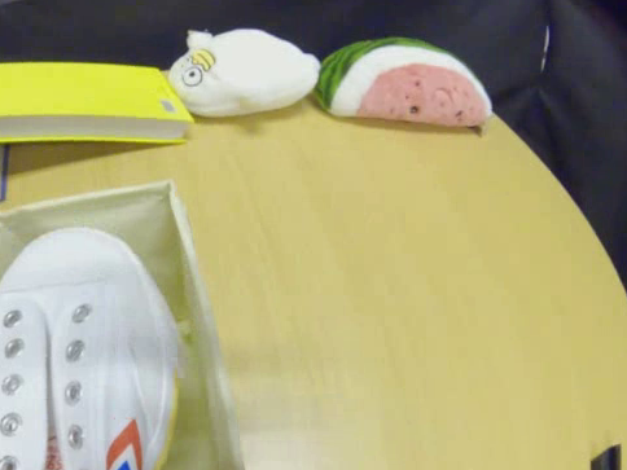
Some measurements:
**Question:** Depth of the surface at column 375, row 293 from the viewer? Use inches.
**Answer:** 15.2

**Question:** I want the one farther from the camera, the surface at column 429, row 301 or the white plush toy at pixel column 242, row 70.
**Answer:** white plush toy at pixel column 242, row 70

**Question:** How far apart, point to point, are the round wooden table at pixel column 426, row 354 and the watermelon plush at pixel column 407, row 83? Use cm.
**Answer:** 39.4

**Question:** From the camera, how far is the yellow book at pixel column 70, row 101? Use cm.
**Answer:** 38.1

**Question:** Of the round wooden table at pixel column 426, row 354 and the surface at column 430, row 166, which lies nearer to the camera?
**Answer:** round wooden table at pixel column 426, row 354

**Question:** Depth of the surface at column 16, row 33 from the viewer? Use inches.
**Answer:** 18.8

